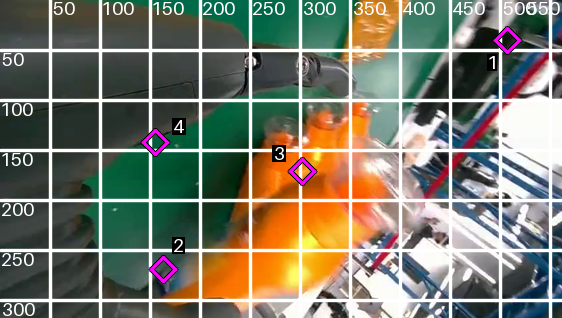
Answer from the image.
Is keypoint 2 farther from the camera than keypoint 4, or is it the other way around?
Keypoint 2 is more distant.
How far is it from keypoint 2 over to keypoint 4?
Best guess: 23.9cm.
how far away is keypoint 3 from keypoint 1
73.6cm
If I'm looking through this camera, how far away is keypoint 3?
Its depth is about 42.9cm.
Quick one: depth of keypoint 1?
Its depth is about 75.2cm.
